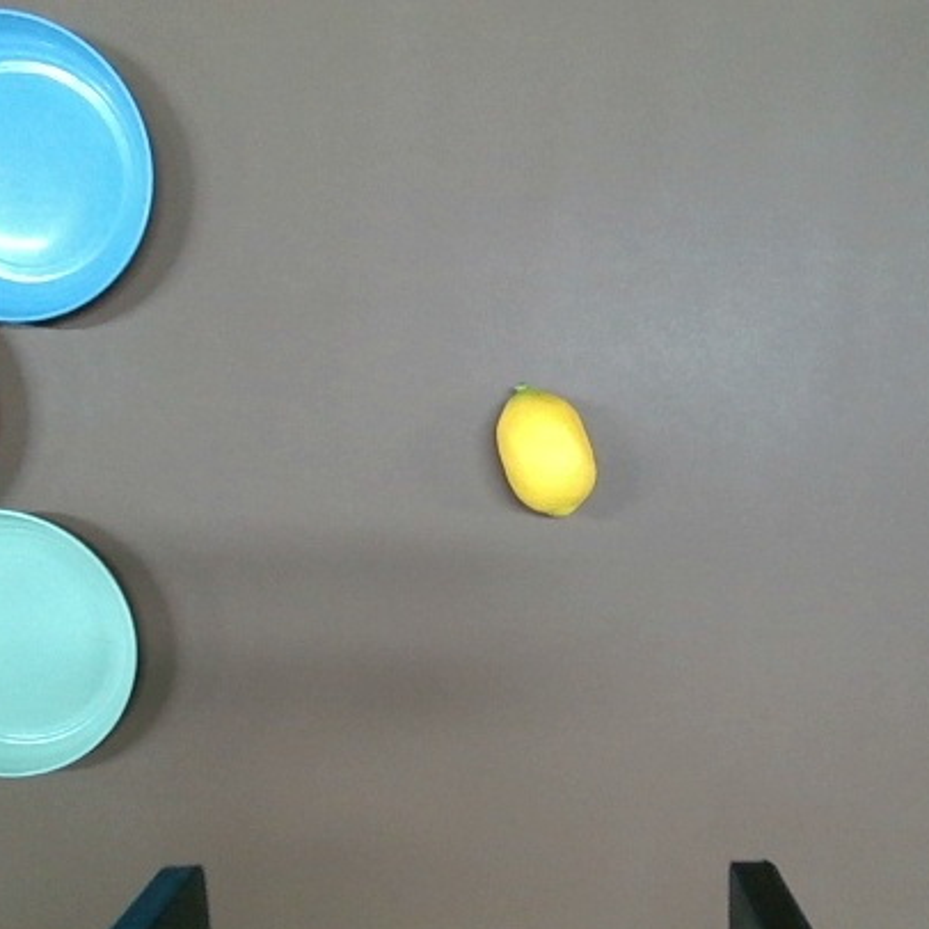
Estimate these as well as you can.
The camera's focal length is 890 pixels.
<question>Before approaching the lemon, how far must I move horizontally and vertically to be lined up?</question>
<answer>Right 2.7cm, up 7.4cm</answer>
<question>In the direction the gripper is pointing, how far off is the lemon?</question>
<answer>41.9cm</answer>
